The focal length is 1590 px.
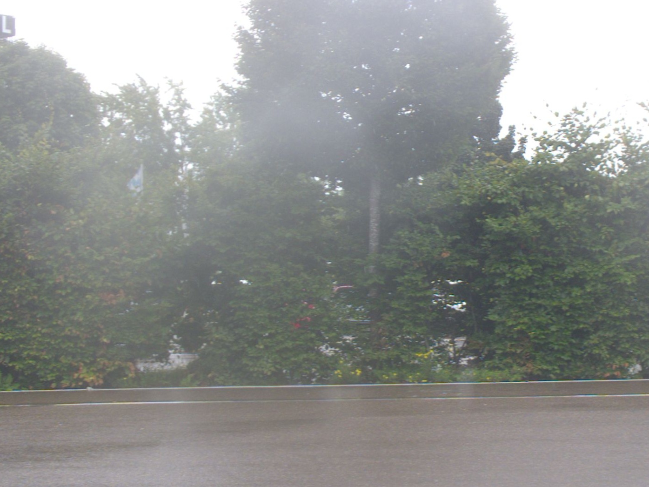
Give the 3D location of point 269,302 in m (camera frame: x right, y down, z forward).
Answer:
(-0.60, 0.65, 17.52)

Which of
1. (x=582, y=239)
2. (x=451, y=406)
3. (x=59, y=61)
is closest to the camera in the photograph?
(x=451, y=406)

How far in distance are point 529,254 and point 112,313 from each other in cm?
460

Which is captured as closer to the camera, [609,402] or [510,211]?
[609,402]

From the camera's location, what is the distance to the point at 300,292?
17.4 metres

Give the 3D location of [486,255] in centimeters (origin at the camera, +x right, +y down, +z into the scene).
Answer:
(186, 13, 1827)

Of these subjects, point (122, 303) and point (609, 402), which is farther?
point (122, 303)

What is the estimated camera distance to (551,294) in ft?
57.0

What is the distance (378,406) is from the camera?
1464 cm

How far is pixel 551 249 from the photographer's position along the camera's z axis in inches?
682

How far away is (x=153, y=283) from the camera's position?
17531mm

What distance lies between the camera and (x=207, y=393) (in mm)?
17124

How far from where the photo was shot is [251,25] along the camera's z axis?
58.4ft

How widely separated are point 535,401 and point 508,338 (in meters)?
2.63

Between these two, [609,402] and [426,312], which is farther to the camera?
[426,312]

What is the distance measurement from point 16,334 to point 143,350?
139 centimetres

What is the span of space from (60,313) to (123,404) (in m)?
2.50

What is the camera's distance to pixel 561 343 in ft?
56.9

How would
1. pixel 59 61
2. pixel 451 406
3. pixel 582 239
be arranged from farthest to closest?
pixel 59 61, pixel 582 239, pixel 451 406

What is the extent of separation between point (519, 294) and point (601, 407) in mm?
3286

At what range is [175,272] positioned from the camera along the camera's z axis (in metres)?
17.9

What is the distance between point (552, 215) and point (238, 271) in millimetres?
3486

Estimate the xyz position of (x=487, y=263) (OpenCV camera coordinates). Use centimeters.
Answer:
(183, 22, 1788)
